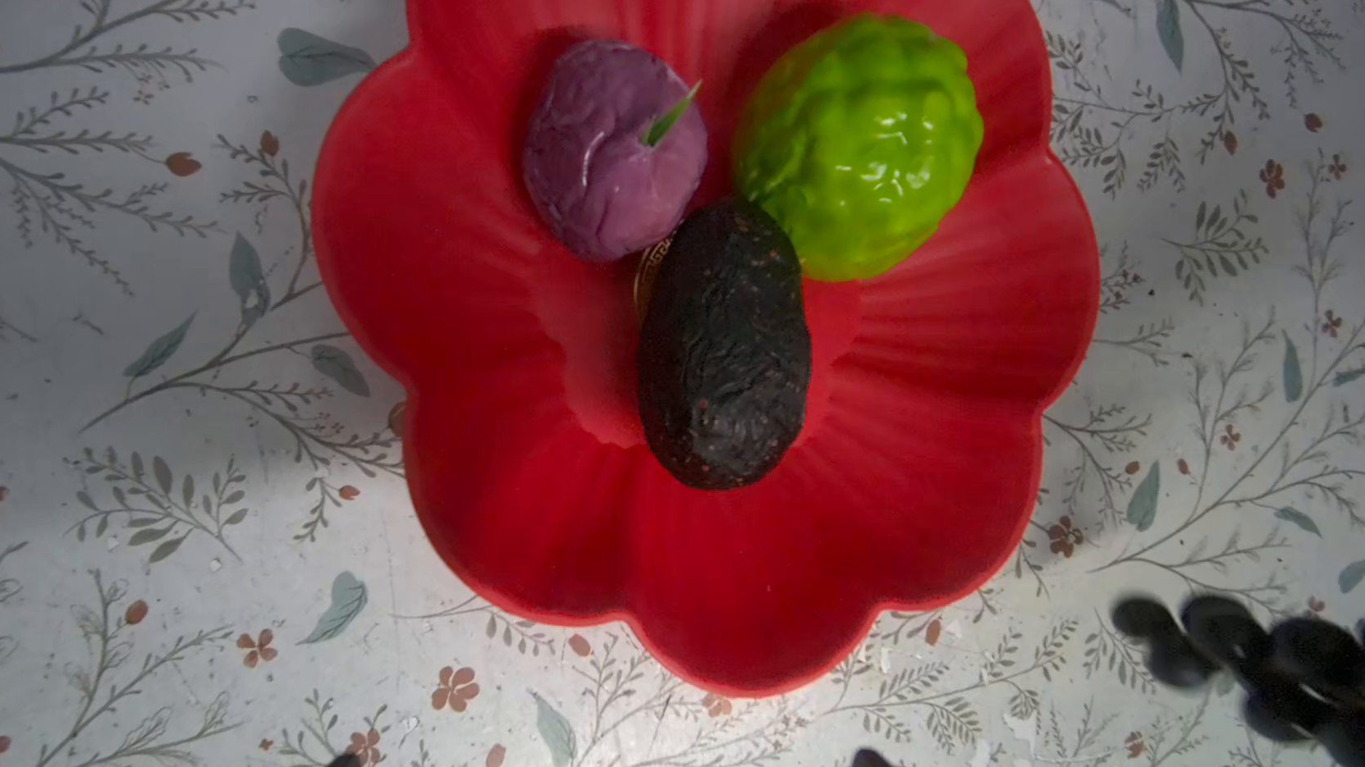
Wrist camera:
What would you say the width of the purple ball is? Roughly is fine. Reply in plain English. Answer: Probably around 2 inches.
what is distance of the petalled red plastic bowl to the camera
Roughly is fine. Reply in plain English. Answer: Roughly 8 inches.
